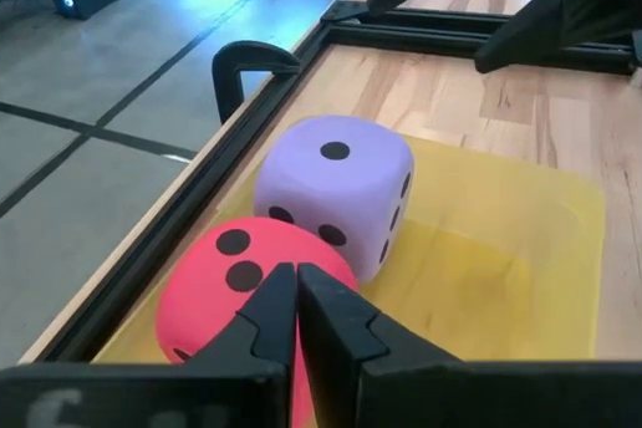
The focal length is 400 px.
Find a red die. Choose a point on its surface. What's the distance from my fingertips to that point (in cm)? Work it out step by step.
Where the fingertips would meet: pixel (299, 278), depth ≈ 11.0 cm
Red die: pixel (229, 273), depth ≈ 18.5 cm
Ahead = object depth − fingertip depth = 18.5 − 11.0 = 7.5 cm
Right of the fingertips ≈ -2.5 cm
Down from the fingertips ≈ 1.1 cm
Distance = √(ahead² + right² + down²) = √(7.5² + (-2.5)² + 1.1²) = 8.0 cm
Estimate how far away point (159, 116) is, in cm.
202.9
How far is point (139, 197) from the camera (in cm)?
162.7
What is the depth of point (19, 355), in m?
1.199
